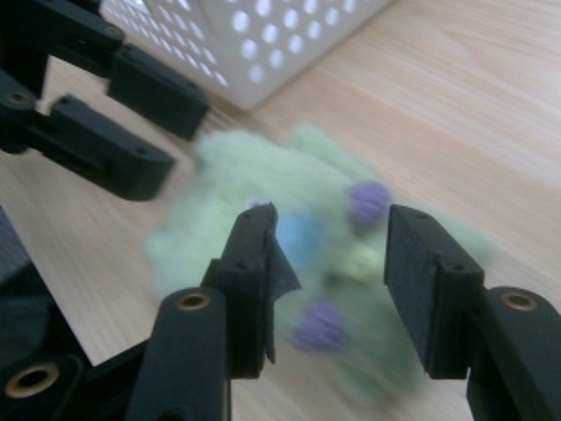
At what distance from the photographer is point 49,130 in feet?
0.417

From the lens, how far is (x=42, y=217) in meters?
0.226

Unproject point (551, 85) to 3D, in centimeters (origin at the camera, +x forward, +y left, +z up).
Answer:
(19.4, -13.9, 6.4)

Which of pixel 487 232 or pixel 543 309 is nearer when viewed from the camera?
pixel 543 309

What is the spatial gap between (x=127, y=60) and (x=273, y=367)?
0.134 meters

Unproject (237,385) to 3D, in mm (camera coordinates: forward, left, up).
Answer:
(152, 17, -68)

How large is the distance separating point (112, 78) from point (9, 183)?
0.135 metres

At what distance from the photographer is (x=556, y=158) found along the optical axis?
17.2 cm

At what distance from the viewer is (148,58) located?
0.163 meters

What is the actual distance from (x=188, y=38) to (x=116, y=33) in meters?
0.057

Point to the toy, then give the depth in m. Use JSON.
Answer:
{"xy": [311, 255], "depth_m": 0.111}

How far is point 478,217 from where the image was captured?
0.165 m

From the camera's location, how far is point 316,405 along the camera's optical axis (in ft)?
0.466

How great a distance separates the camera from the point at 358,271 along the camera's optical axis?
108mm

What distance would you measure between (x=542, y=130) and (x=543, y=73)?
0.135 feet

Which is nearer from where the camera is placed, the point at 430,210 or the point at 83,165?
the point at 83,165

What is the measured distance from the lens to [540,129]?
0.182 metres
